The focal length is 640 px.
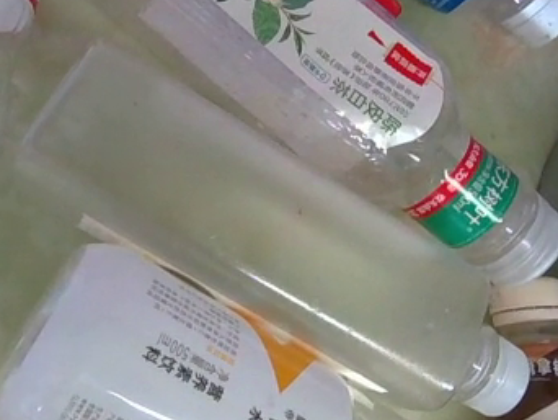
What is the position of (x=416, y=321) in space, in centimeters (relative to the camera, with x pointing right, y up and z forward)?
(4.8, -3.9, 23.4)

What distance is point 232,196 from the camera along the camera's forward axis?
225 millimetres

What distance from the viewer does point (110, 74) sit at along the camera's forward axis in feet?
0.674

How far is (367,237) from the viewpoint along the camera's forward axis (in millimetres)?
236

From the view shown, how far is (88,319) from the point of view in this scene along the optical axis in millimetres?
182

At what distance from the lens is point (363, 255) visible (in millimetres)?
233

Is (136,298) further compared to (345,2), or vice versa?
(345,2)

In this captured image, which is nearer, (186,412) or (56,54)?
(186,412)

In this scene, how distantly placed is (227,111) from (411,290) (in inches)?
3.81

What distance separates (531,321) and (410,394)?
0.075 metres

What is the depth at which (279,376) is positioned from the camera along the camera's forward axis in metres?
0.206

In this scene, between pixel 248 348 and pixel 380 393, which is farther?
pixel 380 393

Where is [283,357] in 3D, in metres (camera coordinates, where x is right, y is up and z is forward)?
(0.001, -0.048, 0.214)

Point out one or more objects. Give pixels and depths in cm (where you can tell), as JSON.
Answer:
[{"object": "plain clear bottle", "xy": [265, 241]}, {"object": "flower-labelled bottle", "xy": [305, 36], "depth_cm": 22.9}, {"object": "white-labelled bottle", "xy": [183, 404], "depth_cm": 18.6}]

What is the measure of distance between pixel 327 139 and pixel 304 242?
0.040m

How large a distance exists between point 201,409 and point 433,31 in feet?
0.727

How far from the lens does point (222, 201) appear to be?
0.223 meters

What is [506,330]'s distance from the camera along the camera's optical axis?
281mm
